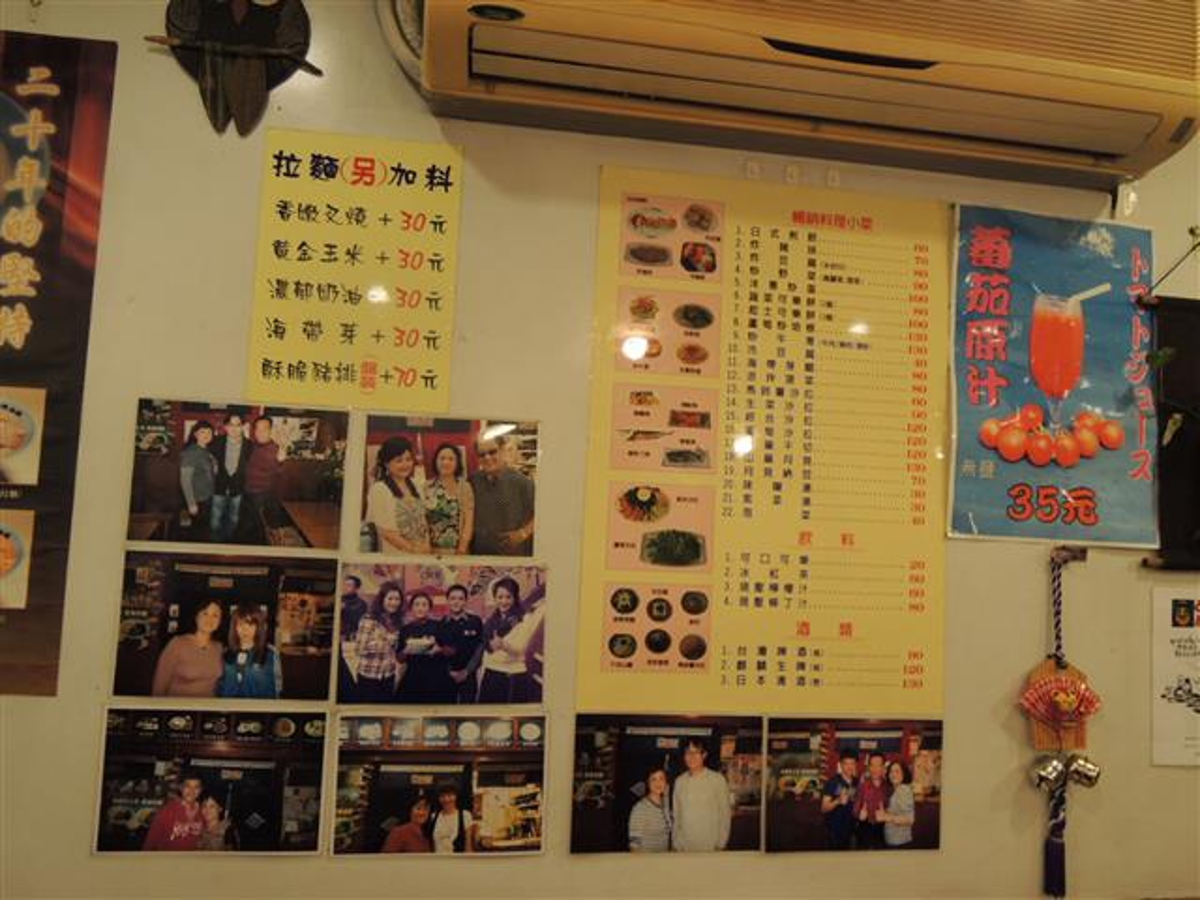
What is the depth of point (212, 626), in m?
0.830
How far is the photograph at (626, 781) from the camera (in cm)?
88.0
